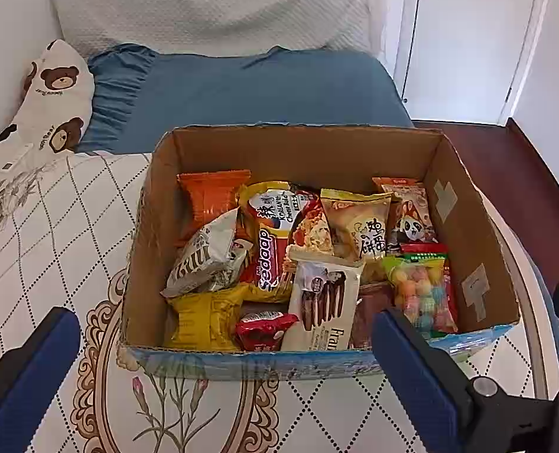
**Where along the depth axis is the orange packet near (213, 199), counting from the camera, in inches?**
Approximately 15.4 inches.

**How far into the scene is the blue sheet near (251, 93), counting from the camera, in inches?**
Roughly 51.0 inches from the viewpoint.

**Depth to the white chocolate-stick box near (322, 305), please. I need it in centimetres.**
Roughly 33.3 centimetres from the viewpoint.

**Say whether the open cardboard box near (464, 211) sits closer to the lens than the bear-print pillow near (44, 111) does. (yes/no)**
Yes

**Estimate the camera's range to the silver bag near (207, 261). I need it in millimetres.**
Roughly 311 millimetres.

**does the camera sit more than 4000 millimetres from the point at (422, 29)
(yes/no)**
No

